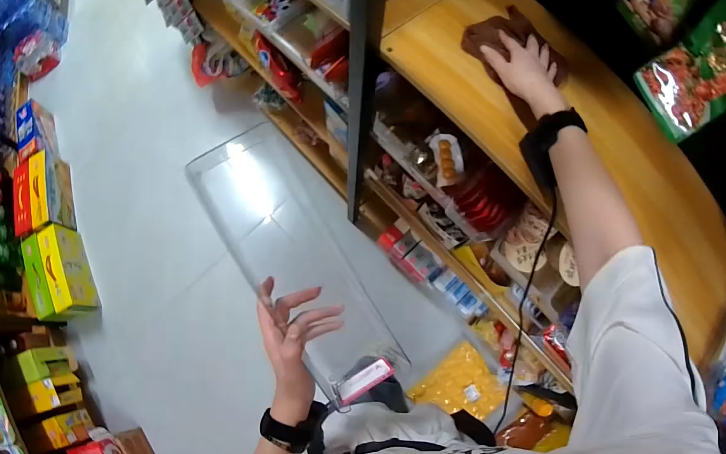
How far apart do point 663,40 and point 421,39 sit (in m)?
0.319

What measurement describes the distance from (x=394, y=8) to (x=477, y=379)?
1.187 m

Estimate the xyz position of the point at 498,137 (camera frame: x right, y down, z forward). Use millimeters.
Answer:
(168, -108, 443)

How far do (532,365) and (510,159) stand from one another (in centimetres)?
84.0

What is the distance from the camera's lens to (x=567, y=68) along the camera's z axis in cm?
47.5

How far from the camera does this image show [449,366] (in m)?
1.225

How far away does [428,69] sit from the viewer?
0.457m

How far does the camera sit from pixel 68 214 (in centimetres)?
122.5

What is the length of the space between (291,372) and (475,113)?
1.197 ft

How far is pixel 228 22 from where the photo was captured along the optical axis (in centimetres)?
94.4

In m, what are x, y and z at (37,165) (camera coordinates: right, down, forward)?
(-1.315, -0.208, 1.108)

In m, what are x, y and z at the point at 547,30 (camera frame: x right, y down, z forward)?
(0.294, -0.302, 0.492)

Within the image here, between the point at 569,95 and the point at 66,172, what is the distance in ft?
5.899

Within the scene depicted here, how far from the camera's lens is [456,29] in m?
0.476

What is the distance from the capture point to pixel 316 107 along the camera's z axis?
0.957 m

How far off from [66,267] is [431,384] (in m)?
1.358

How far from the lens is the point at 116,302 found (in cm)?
115.1

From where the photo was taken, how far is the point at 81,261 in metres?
1.172
